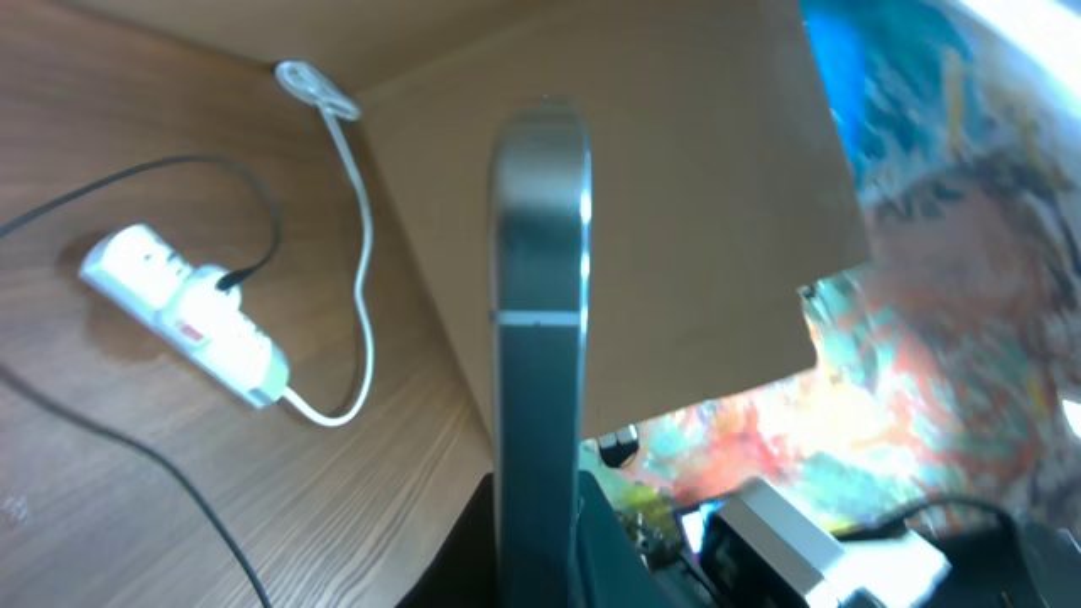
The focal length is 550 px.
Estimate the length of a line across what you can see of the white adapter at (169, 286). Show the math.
Actual span: about 20.4 cm
Opposite edges: (105, 238), (287, 374)
Span in pixels = sqrt((287 - 105)^2 + (374 - 238)^2) = 227 px
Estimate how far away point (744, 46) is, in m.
0.911
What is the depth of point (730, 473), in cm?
250.3
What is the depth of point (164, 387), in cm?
45.9
